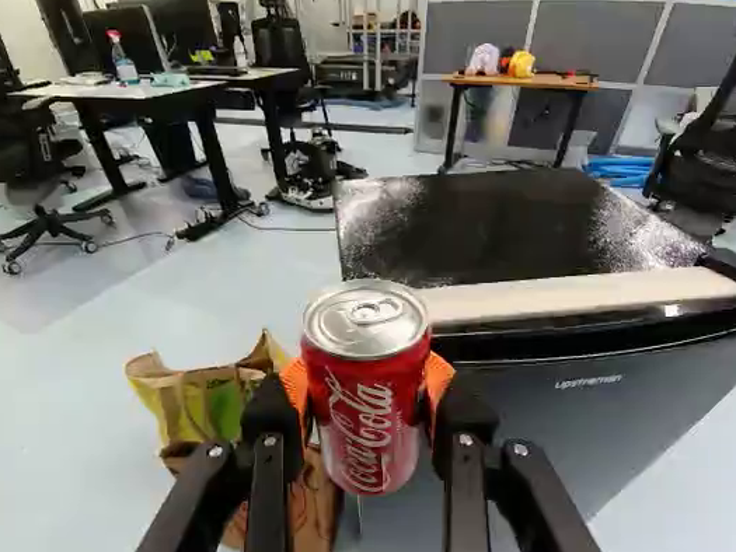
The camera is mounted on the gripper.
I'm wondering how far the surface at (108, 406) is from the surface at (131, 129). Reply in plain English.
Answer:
Measured point to point, the surface at (131, 129) and the surface at (108, 406) are 451.0cm apart.
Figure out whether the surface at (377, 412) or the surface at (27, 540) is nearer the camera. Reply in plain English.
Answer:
Weighing the surface at (27, 540) against the surface at (377, 412) for camera distance, the nearer is the surface at (377, 412).
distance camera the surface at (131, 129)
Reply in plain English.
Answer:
The distance from the camera to the surface at (131, 129) is 437.0cm.
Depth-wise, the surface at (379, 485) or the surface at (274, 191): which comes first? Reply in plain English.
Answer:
Comparing the surface at (379, 485) and the surface at (274, 191), the smaller distance from the camera belongs to the surface at (379, 485).
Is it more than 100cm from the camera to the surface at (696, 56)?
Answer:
yes
